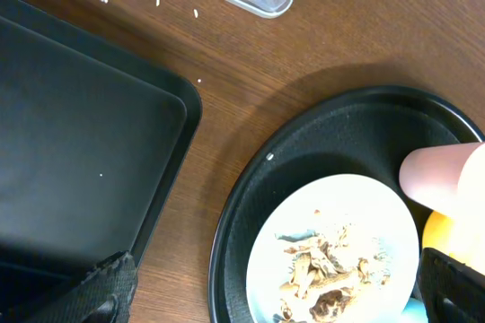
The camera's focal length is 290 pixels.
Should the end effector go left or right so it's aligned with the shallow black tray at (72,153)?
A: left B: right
A
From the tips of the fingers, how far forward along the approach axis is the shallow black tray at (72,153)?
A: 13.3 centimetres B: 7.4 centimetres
A
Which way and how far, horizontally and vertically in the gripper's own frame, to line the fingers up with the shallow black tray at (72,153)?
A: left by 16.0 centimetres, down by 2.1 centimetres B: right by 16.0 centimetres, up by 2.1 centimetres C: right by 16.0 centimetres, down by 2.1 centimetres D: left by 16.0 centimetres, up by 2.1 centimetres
A
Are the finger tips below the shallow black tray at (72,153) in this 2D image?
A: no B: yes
B
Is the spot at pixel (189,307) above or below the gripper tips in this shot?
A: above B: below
B
